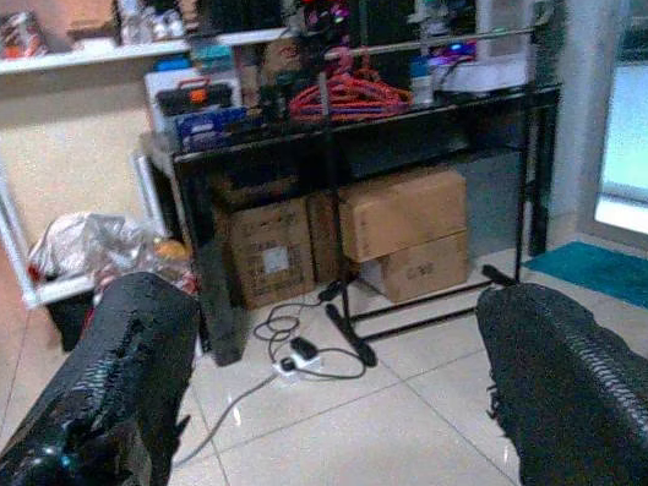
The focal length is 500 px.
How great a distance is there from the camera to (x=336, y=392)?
137.3 centimetres

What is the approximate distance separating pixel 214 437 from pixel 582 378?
1.32 meters

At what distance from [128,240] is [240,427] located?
653mm

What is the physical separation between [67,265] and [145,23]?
932mm

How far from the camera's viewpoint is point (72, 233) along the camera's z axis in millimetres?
1678

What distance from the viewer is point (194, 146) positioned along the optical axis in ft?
4.67

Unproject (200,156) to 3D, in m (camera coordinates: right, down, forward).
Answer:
(-0.332, -0.233, 1.336)

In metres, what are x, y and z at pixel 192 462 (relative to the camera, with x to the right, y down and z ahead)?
(-0.319, 0.535, 1.195)

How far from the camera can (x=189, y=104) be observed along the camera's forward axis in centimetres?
169.4

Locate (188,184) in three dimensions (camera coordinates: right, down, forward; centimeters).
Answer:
(-37.0, -16.0, 135.6)

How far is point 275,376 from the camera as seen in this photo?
1.47 m

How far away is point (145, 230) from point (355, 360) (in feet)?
2.62

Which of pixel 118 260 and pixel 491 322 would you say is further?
pixel 118 260

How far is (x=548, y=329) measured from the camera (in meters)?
0.08

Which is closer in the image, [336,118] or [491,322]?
[491,322]

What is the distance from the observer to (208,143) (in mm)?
1422

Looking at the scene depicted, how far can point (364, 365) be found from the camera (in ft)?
4.82

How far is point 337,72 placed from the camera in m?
1.36

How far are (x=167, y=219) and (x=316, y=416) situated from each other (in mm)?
877

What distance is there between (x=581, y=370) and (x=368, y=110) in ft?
4.42
